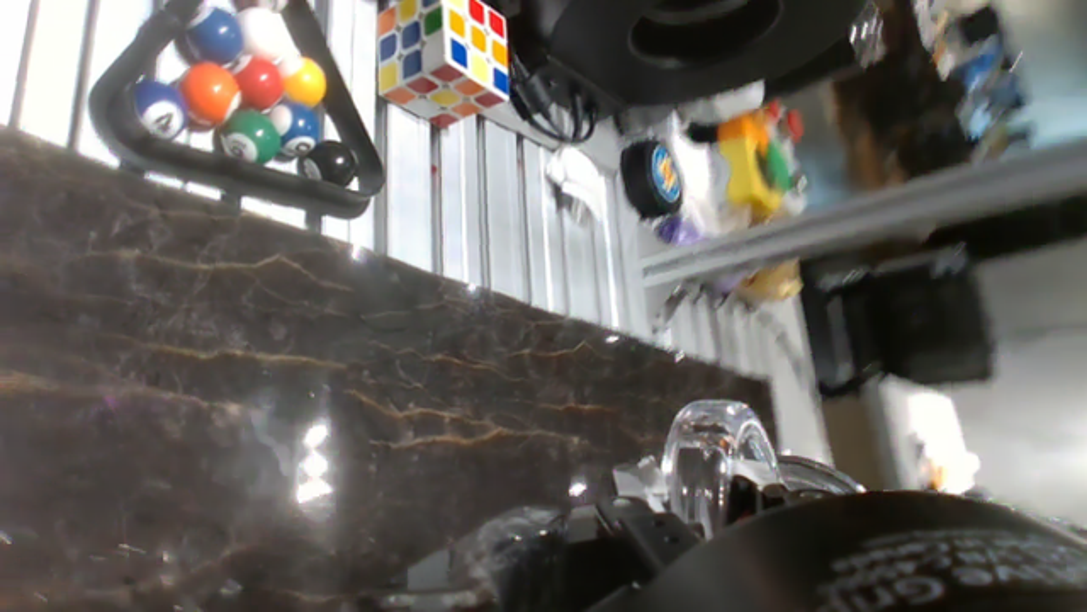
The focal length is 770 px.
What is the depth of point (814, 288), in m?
2.77
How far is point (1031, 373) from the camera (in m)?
3.69
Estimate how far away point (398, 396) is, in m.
0.41
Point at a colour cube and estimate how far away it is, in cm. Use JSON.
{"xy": [444, 51], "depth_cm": 42.1}
